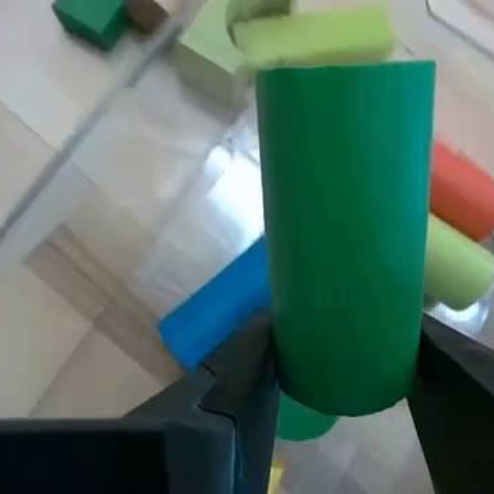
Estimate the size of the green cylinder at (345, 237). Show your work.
Actual size ≈ 6.0 cm
Edges: (345, 66), (345, 415)
Size in the image = 415 - 66 = 349 px
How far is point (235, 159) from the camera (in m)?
0.203
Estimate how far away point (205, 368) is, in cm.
7.3
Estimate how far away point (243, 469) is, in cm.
6.7
